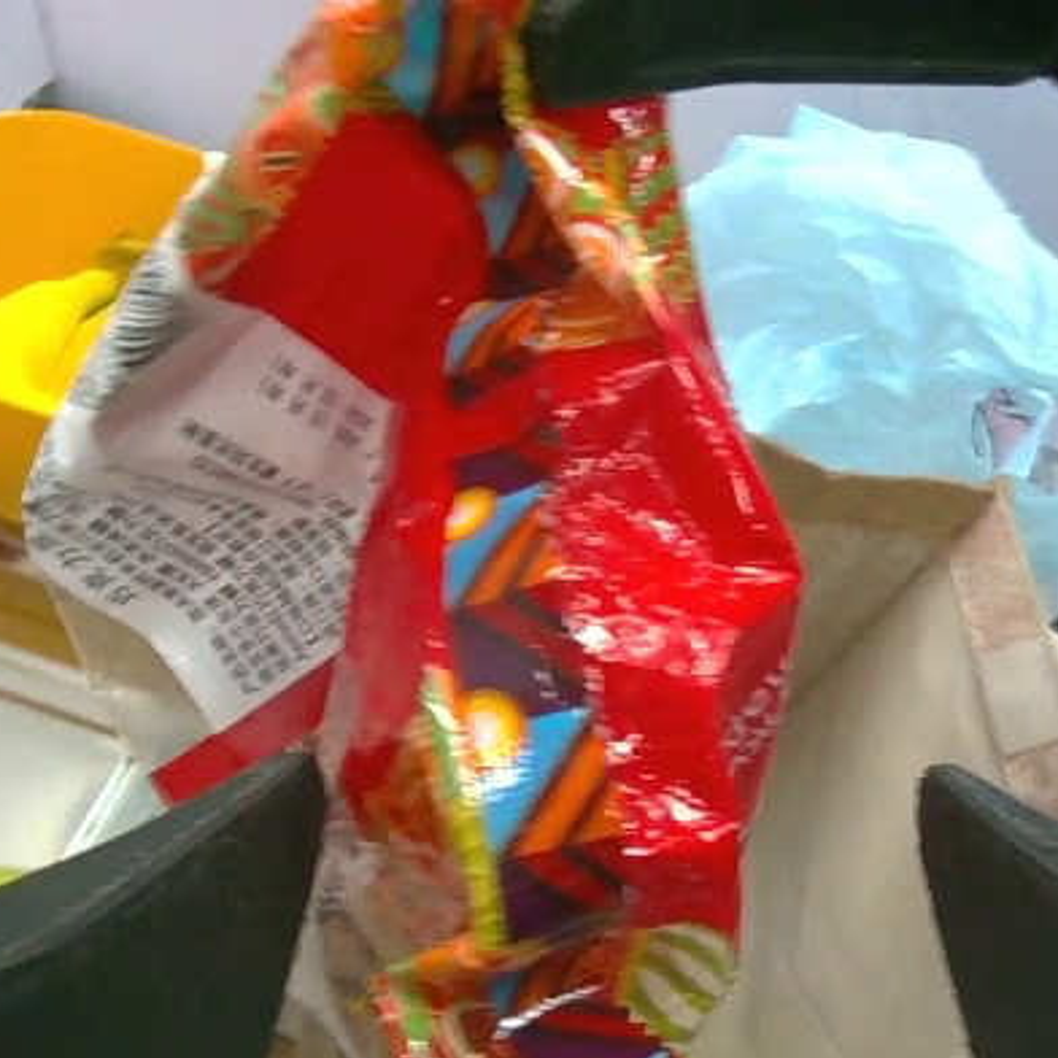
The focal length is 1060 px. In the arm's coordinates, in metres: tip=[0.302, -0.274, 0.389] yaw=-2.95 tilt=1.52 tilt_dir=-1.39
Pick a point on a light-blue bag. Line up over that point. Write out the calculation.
Light-blue bag: pixel (902, 336)
Going straight down, the gripper lands at: (616, 785)
Offset right in the picture ≈ 0.136 m
Offset up in the picture ≈ 0.272 m
Picture right, in the arm's axes = (cos(yaw), sin(yaw)) = (cos(-2.95), sin(-2.95)) = (-0.982, -0.190)
Picture up, in the arm's axes = (-sin(yaw), cos(yaw)) = (0.190, -0.982)
Move = offset right * picture right + offset up * picture up = 0.136 * (-0.982, -0.190) + 0.272 * (0.190, -0.982) = (-0.082, -0.293) m
Goal = tip + move = (0.302, -0.274) + (-0.082, -0.293) = (0.220, -0.567) m
Distance to move = sqrt((-0.082)^2 + (-0.293)^2) = 0.304 m
Already lined up (within 0.02 m)? 0.304 >= 0.02, so no
